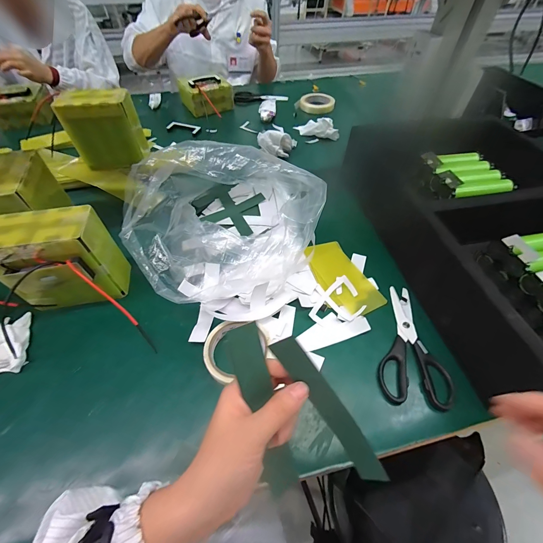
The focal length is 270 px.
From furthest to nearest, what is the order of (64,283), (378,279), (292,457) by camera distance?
(378,279)
(64,283)
(292,457)

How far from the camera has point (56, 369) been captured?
1.288ft

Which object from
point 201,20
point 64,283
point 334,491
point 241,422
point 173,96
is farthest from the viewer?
point 173,96

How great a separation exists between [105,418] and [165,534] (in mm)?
234

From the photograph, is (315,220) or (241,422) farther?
(315,220)

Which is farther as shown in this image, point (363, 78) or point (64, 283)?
point (363, 78)

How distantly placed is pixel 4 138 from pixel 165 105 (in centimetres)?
47.3

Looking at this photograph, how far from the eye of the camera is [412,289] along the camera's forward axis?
461 mm

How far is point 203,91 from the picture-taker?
81.3 cm

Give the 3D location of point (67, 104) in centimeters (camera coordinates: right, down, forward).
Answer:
(-41.1, -33.6, 54.4)

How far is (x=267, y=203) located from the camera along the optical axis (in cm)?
57.8

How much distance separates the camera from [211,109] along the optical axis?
853 mm

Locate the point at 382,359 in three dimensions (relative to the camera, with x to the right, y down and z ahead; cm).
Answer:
(16.1, 12.7, 39.0)

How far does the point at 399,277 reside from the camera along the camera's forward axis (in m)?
0.479

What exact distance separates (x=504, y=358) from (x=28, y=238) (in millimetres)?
633

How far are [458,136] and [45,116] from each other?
1.117m

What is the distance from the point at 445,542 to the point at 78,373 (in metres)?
0.648

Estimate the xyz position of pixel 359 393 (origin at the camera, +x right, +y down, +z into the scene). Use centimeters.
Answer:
(12.1, 16.8, 37.0)

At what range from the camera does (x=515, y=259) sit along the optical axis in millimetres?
406

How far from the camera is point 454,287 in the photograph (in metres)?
0.367

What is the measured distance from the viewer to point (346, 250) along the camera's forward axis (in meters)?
0.516

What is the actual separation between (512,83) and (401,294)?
0.748 metres

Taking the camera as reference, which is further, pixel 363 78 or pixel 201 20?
pixel 363 78
